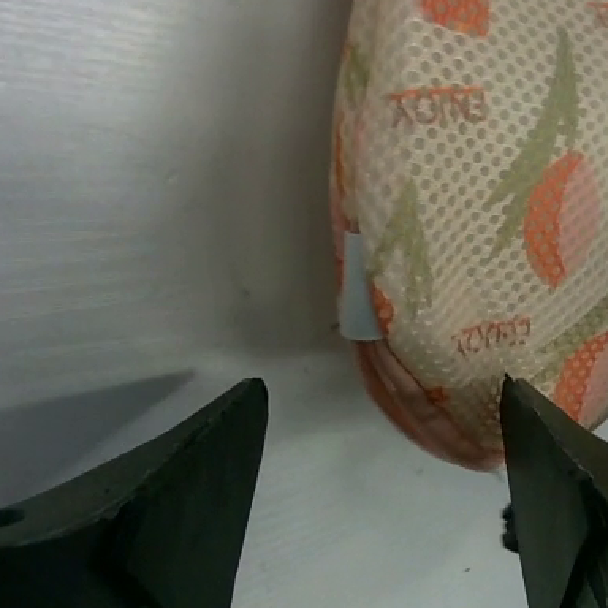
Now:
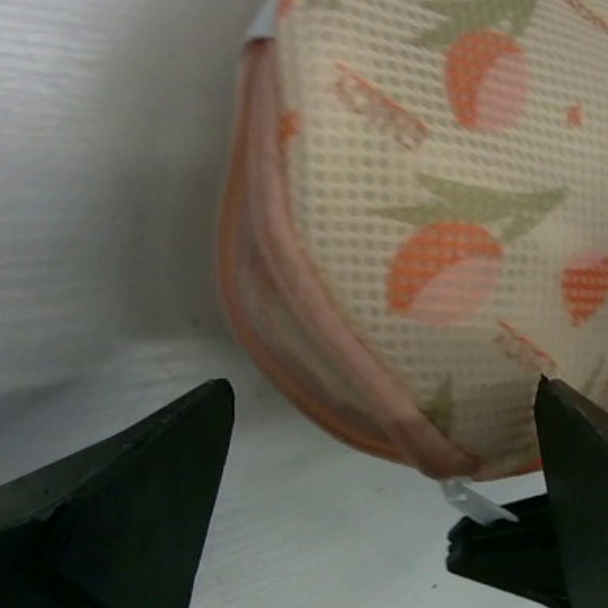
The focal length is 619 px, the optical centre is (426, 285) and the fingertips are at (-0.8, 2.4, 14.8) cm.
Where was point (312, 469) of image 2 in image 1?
[370, 455]
